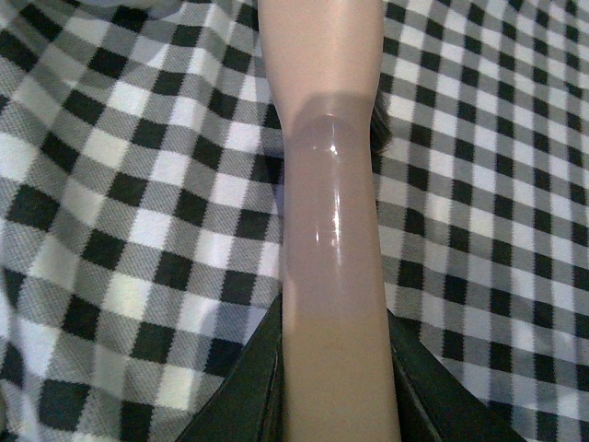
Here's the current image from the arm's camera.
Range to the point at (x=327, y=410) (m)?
Approximately 0.07 meters
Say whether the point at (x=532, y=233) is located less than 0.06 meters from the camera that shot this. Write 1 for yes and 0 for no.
0
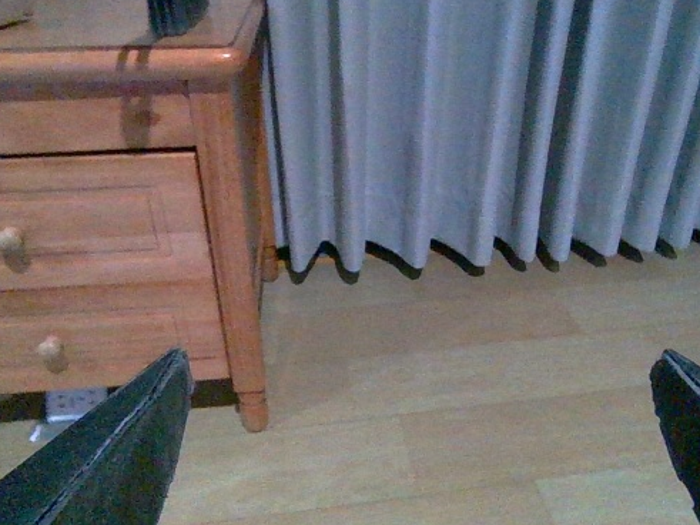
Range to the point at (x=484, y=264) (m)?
Approximately 1.04 meters
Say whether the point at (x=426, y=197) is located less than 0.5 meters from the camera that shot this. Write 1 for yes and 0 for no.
0
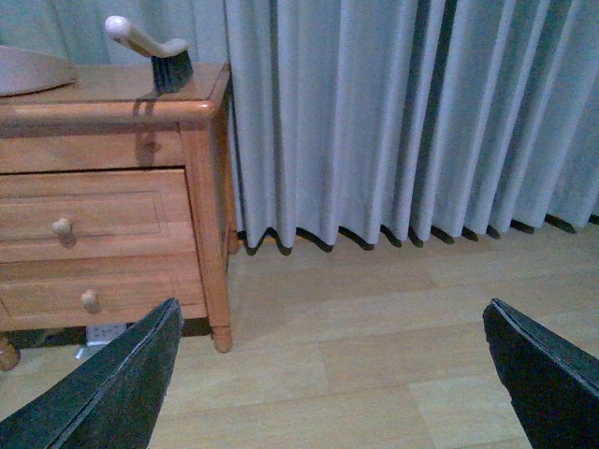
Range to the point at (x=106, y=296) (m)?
Approximately 0.63 meters
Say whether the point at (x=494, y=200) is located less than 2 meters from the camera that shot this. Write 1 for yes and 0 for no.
1
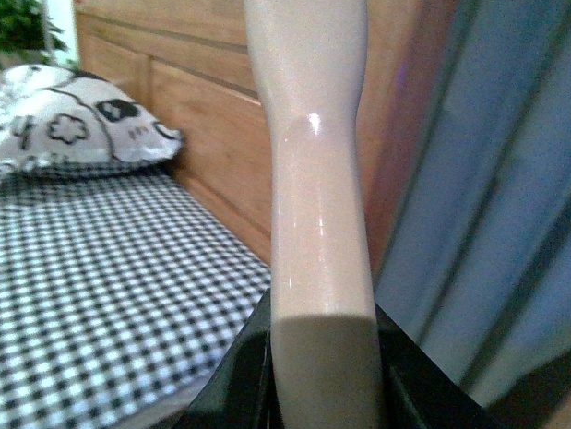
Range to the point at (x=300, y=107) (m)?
Approximately 0.10 meters
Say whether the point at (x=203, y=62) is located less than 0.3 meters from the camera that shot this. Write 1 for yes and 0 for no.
0
